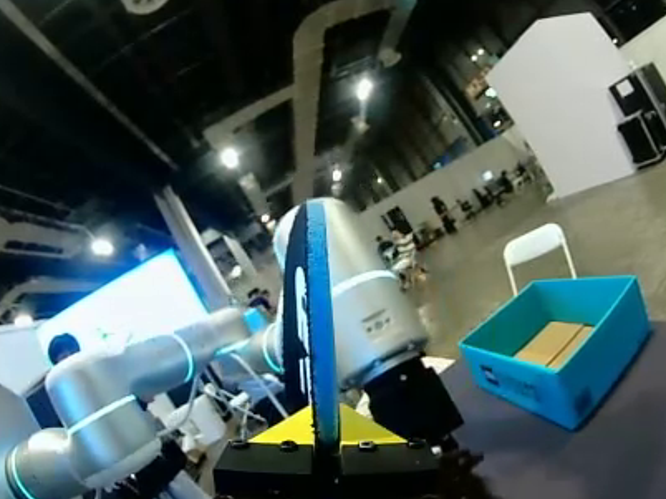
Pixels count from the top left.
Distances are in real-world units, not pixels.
[request] For the log: distance between the point at (236, 50) and the point at (234, 236)?
[reply] It's about 4.16m.
[request] Please tell me the depth of the point at (559, 48) as seen from the camera.
[reply] 3.90m from the camera.
[request] What distance separates the point at (121, 236) from the camera?
[reply] Close to 6.37m.
[request] Relative to the camera, is the point at (482, 377) nearer than the point at (249, 173)?
[reply] Yes.
